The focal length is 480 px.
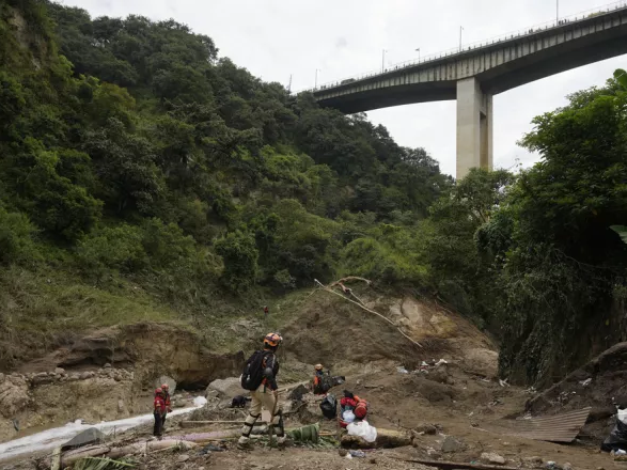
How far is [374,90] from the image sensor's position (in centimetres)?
5189

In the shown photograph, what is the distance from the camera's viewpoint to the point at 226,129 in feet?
110

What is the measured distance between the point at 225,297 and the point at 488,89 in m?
33.2

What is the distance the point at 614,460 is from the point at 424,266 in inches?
893

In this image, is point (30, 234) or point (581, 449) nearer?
point (581, 449)

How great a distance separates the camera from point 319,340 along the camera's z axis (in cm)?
2619

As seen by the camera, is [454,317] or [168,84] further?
[168,84]

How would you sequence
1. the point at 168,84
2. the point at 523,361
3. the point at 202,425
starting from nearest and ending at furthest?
the point at 202,425 → the point at 523,361 → the point at 168,84

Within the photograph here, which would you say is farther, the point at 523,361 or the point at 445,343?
the point at 445,343

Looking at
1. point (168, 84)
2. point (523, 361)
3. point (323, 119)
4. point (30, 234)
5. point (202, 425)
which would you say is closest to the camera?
point (202, 425)

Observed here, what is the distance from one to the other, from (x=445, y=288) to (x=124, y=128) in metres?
21.5

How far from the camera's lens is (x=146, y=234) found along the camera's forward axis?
943 inches

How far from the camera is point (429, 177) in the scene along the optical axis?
172ft

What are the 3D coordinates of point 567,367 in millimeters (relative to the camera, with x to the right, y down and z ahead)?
(7122, 3723, 13232)

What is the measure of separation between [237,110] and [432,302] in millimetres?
24202

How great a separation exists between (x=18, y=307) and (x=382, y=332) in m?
17.6

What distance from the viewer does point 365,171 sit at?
49.8m

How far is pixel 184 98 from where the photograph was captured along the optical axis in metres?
38.3

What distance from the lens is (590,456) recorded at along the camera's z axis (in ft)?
22.8

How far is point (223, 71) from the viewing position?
48.9m

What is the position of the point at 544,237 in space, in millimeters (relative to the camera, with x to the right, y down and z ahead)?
(6525, 74, 13364)

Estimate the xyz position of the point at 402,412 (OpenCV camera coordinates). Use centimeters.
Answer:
(216, 433, 1155)

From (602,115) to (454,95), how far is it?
39112 mm
